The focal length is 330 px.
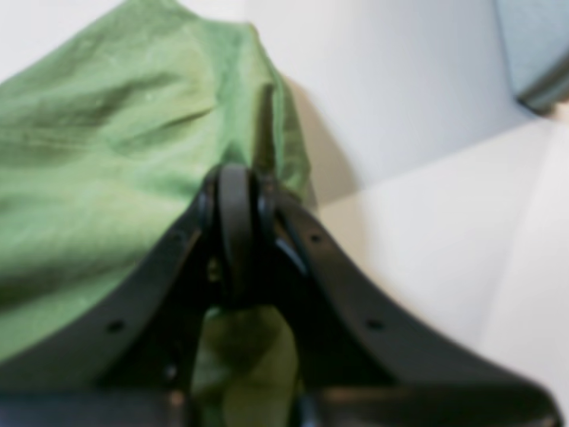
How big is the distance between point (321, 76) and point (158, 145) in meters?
0.103

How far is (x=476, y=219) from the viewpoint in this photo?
0.170 metres

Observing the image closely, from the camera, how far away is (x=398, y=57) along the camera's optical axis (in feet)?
0.657

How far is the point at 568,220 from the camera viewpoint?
176 mm

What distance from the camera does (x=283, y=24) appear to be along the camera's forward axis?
201 mm

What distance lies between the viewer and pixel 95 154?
137 millimetres

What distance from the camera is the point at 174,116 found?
0.141 m

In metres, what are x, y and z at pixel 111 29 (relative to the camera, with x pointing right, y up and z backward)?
(-0.081, 0.087, -0.144)

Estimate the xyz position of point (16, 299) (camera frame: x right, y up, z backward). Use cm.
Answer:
(-10.5, -3.4, -11.6)

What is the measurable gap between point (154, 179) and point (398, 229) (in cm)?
11.5

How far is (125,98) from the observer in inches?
5.59

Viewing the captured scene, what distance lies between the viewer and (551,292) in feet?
0.530

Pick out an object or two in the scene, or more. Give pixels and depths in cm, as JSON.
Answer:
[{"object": "t-shirt", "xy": [47, 178], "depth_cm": 12.9}]

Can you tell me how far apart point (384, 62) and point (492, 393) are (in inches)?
7.62

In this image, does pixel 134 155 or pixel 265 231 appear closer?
pixel 265 231

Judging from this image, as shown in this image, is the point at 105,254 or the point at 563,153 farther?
the point at 563,153

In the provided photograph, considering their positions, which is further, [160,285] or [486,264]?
[486,264]

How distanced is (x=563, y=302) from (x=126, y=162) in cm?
20.7
